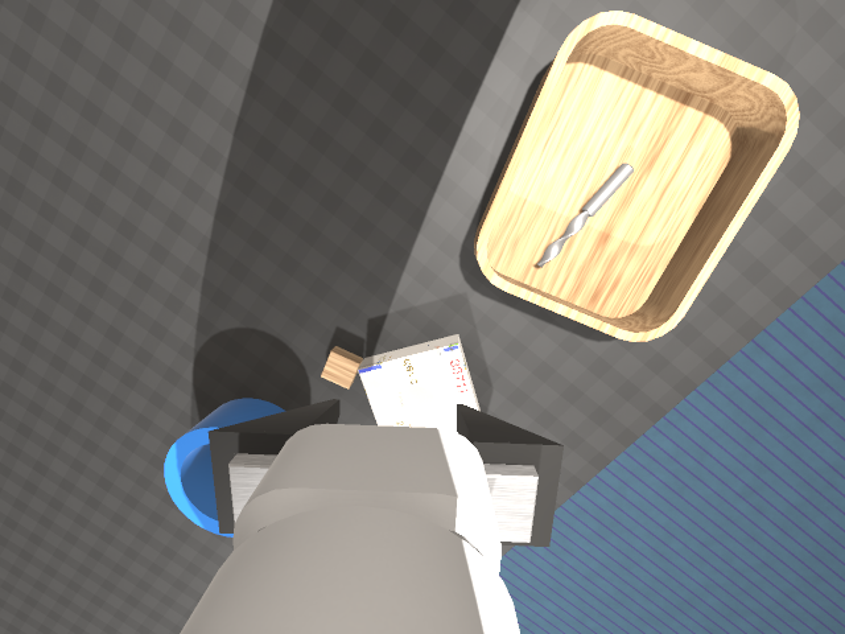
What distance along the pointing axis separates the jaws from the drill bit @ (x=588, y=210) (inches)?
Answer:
The drill bit @ (x=588, y=210): 4.5 in.
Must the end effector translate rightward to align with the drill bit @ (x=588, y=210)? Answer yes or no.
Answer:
Yes
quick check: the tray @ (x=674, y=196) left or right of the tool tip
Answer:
The answer is right.
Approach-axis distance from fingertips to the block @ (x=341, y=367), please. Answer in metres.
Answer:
Around 0.130 m forward.
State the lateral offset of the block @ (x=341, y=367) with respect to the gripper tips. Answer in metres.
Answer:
My estimate is 0.057 m to the left.
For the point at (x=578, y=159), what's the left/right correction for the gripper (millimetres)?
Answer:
117 mm to the right to line up with the point at (x=578, y=159).
